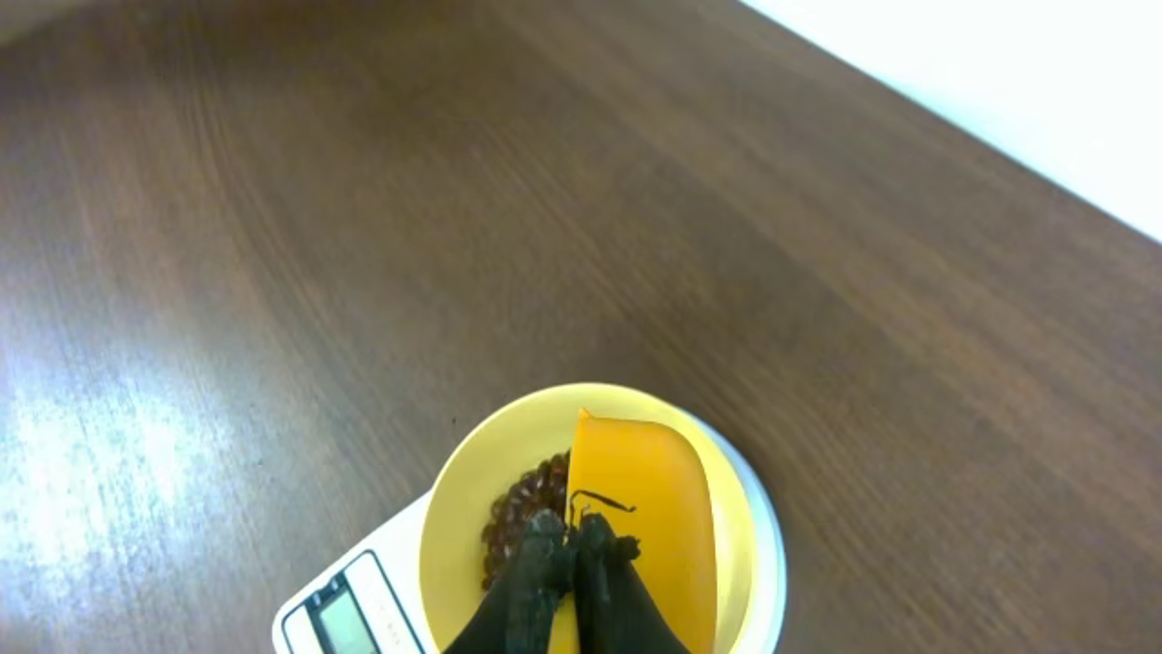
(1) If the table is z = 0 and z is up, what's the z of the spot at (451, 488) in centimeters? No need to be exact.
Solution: 8 cm
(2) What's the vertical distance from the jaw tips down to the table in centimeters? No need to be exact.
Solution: 20 cm
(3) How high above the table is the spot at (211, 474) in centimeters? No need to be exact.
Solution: 0 cm
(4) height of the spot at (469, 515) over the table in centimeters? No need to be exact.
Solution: 6 cm
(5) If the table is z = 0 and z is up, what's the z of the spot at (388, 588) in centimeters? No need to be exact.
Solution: 2 cm
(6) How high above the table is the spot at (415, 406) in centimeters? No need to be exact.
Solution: 0 cm
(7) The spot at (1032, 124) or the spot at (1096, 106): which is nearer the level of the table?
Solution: the spot at (1032, 124)
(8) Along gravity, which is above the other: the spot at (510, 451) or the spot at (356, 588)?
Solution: the spot at (510, 451)
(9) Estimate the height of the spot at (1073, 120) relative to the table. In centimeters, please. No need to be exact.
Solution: 4 cm
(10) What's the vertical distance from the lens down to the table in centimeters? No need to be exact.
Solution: 30 cm
